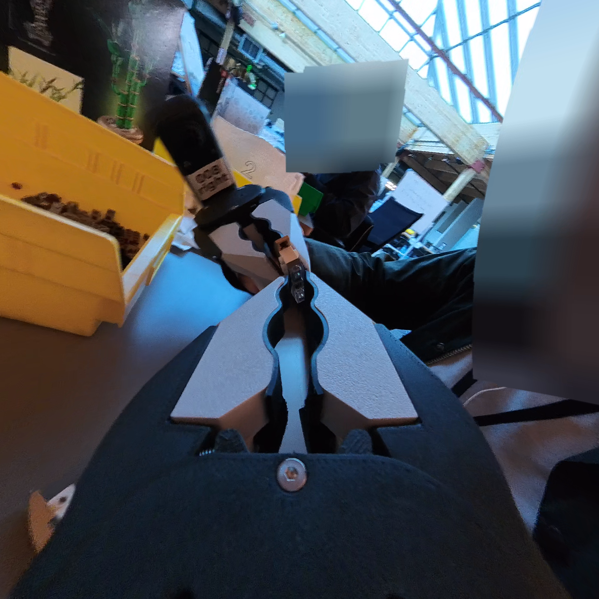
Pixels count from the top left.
* **the yellow bin at 64,253 z-depth:** 14.9 centimetres
* **lens-to-point 281,295 distance:** 11.7 centimetres
* **range the yellow bin at 64,253 to point 364,30:** 665.9 centimetres
* **sensor-to-point 72,96 distance:** 31.9 centimetres
* **depth at point 108,262:** 15.6 centimetres
* **front-most of point 201,317, point 65,298:** Point 65,298
* **point 421,368 camera depth:** 7.8 centimetres
* **point 201,317–point 72,96 distance:** 33.2 centimetres
